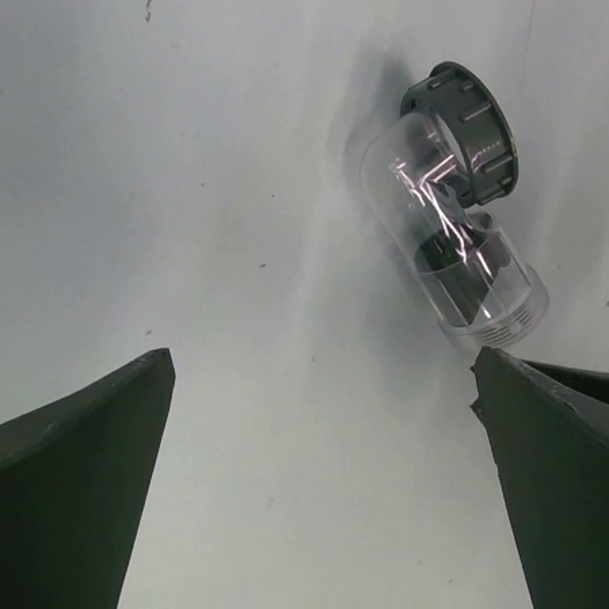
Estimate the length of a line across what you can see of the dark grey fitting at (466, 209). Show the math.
Actual size: about 12.1 cm
Edges: (403, 101), (534, 326)
Size in the image = sqrt((534 - 403)^2 + (326 - 101)^2) = 260 px
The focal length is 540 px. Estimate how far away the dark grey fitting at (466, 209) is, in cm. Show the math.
Distance from the camera = focal length * actual size / size in the image = 540 * 12.1 / 260 = 25.1 cm
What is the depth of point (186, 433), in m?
0.245
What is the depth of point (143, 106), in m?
0.217
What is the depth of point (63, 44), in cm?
19.9
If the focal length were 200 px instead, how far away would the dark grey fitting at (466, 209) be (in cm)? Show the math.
Distance from the camera = focal length * actual size / size in the image = 200 * 12.1 / 260 = 9.3 cm
